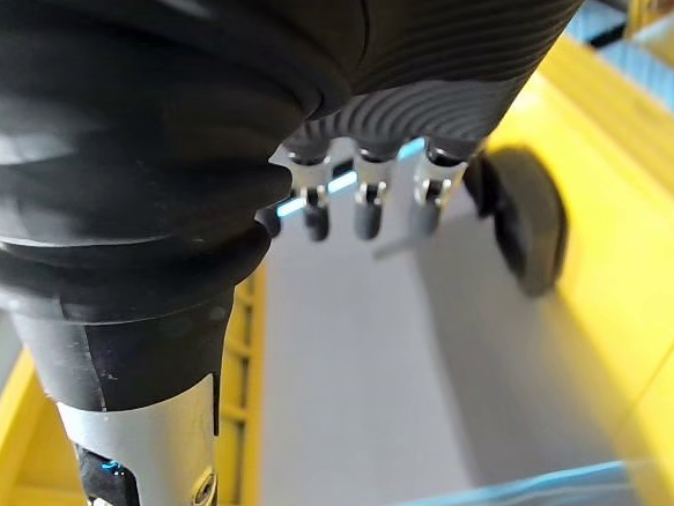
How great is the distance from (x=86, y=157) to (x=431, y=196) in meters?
0.145

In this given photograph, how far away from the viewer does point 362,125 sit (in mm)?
97

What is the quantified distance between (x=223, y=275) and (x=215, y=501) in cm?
9.4

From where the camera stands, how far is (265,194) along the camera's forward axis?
6.5 cm

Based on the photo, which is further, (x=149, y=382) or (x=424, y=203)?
(x=424, y=203)

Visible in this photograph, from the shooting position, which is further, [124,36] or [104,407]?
[104,407]

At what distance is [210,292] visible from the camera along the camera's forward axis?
0.063 m

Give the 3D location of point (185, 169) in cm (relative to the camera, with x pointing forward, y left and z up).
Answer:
(5.1, 2.2, 1.2)

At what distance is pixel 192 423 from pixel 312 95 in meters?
0.076

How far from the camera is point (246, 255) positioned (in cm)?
6.8

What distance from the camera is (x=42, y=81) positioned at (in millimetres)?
38

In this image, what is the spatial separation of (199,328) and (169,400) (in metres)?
0.019

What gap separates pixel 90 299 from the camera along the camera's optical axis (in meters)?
0.053

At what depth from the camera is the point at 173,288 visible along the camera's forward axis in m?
0.058

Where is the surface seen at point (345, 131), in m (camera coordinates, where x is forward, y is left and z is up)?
(0.100, -0.002, 0.034)

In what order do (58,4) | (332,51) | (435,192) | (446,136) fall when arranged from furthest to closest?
(435,192), (446,136), (332,51), (58,4)

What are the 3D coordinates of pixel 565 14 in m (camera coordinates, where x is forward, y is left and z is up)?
(0.070, -0.043, 0.045)

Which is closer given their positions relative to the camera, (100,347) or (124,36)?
(124,36)

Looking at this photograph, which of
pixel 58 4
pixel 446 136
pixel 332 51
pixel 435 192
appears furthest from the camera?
pixel 435 192

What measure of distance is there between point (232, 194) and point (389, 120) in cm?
5.5

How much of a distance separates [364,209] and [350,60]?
0.433 ft

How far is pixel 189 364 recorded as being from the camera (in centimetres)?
7.0

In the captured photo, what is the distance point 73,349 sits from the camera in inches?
2.32
